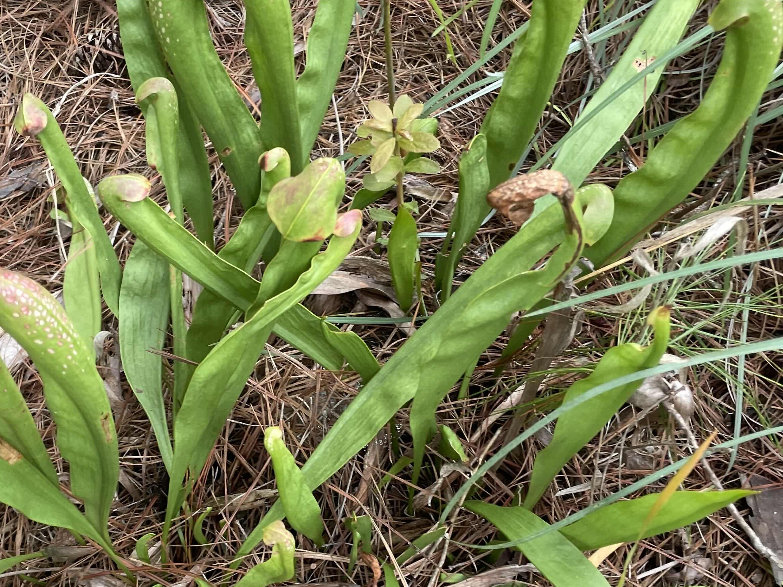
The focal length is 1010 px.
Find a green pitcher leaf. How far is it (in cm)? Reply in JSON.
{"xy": [445, 348], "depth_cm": 61.3}
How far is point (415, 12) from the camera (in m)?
0.939
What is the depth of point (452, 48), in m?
0.910
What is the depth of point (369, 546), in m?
0.719
